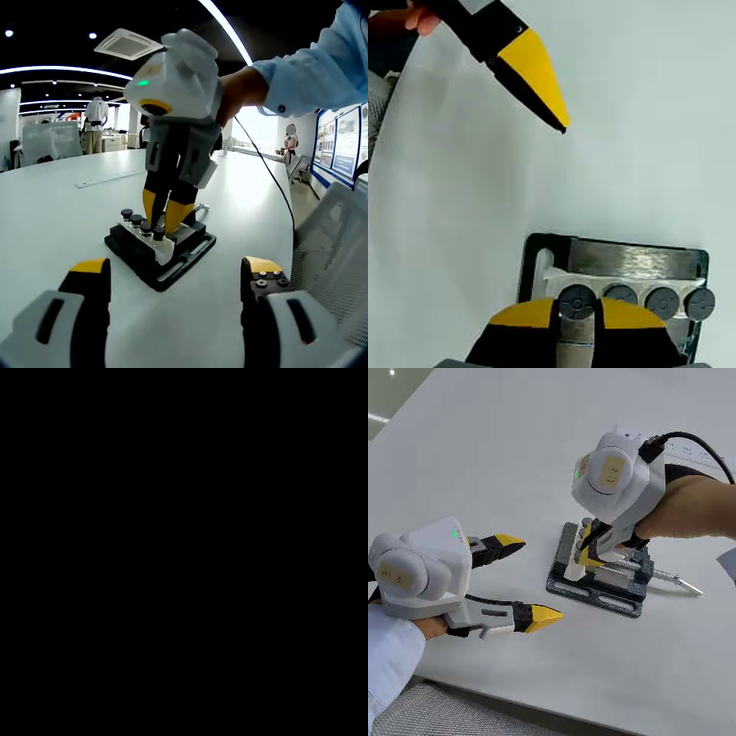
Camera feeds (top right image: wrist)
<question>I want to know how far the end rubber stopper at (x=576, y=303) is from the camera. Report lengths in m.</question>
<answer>Looks like 0.12 m.</answer>
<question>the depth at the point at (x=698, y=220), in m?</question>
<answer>It's 0.19 m away.</answer>
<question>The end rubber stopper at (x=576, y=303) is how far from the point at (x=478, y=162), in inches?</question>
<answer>About 5 in.</answer>
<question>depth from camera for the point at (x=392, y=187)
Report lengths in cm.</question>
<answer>Close to 21 cm.</answer>
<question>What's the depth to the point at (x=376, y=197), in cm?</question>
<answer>Close to 21 cm.</answer>
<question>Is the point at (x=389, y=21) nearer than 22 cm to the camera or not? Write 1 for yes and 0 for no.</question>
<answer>0</answer>
